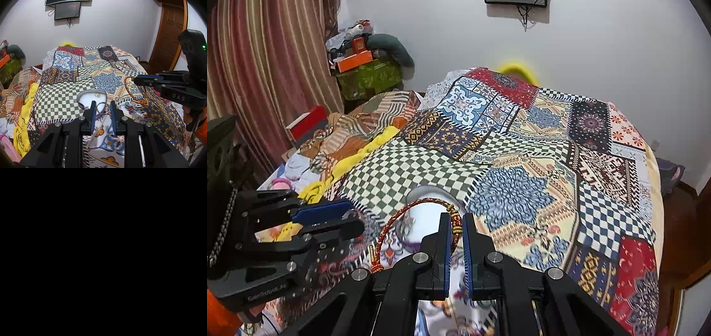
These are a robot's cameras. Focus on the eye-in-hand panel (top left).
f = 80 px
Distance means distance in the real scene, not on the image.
For the log: distance between pixel (39,57) and pixel (106,49)? 122.5 cm
distance camera the patterned bed cover seen at (64,103) 25.5 cm
how far away is pixel (39,57) from the camera in this shot 102.3 cm
What's the camera's distance to pixel (49,97)? 24.5 cm
Out of pixel (106,49) and pixel (97,88), which is closer in? Pixel (97,88)
Can you see whether pixel (89,91) or pixel (167,69) is farther from the camera? Pixel (167,69)
What's the depth of pixel (63,42) in this frame? 108.1 cm
